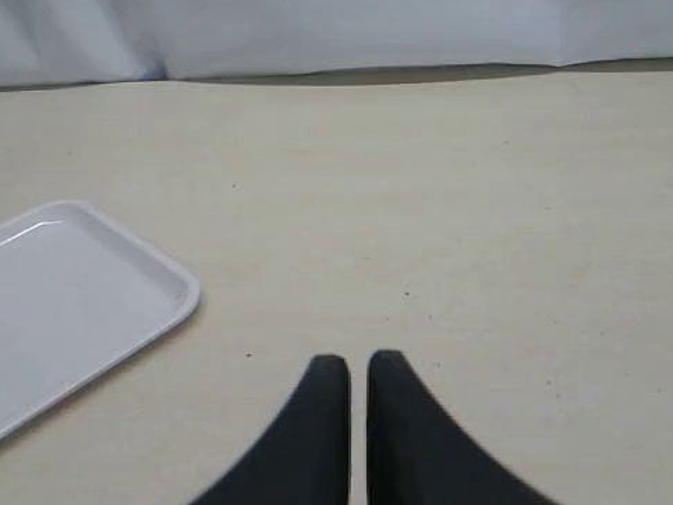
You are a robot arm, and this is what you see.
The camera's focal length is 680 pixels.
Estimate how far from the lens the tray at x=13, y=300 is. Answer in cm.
About 43.2 centimeters from the camera.
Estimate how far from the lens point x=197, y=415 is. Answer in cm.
About 34.4 centimeters from the camera.
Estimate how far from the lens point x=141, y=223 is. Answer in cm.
About 49.0 centimeters from the camera.
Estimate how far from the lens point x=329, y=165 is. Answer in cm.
About 53.5 centimeters from the camera.
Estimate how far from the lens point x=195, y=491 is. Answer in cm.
About 31.1 centimeters from the camera.
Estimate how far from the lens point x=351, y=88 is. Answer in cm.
About 64.9 centimeters from the camera.
